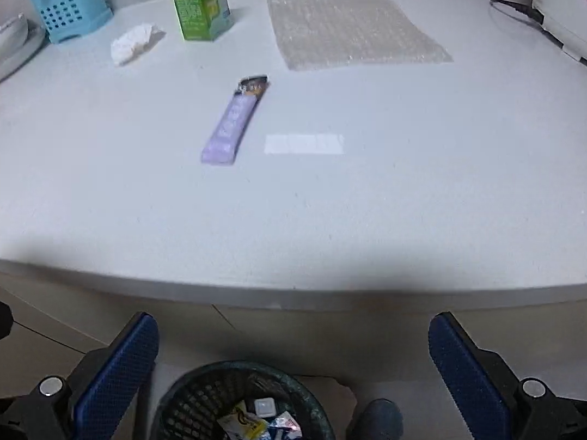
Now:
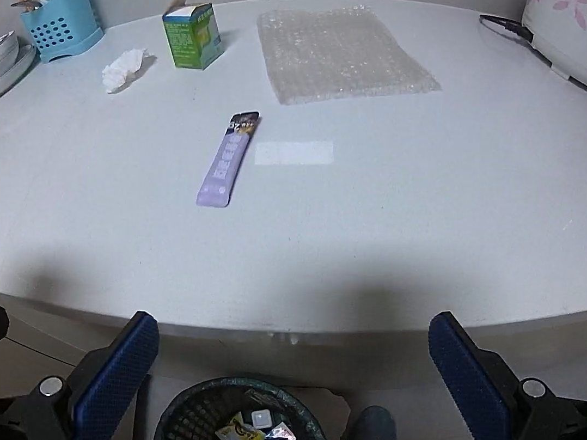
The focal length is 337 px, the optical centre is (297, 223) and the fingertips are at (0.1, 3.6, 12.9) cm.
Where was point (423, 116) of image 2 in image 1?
[435, 84]
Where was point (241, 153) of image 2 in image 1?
[248, 113]
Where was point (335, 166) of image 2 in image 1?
[345, 128]
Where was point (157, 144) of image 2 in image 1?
[163, 108]
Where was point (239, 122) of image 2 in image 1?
[247, 86]
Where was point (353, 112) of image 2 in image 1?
[363, 80]
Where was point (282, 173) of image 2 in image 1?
[290, 133]
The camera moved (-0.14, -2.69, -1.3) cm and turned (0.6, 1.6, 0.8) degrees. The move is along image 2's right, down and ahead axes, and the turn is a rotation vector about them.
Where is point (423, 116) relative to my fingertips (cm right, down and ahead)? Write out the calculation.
Same point in image 1: (435, 84)
Lens distortion: too large to triangulate
Depth by eye ≈ 29.8 cm
Right of the camera ≈ 12.3 cm
Down from the camera ≈ -10.4 cm
Offset = (right, down, depth) - fingertips = (12.3, -10.4, 29.8) - (0.1, 3.6, 12.9) = (12.2, -14.0, 16.9) cm
Between the fingers? no
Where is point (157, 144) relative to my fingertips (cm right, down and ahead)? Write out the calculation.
Same point in image 1: (163, 108)
Lens distortion: too large to triangulate
Depth by eye ≈ 29.9 cm
Right of the camera ≈ -13.5 cm
Down from the camera ≈ -7.7 cm
Offset = (right, down, depth) - fingertips = (-13.5, -7.7, 29.9) - (0.1, 3.6, 12.9) = (-13.6, -11.3, 17.0) cm
Between the fingers? no
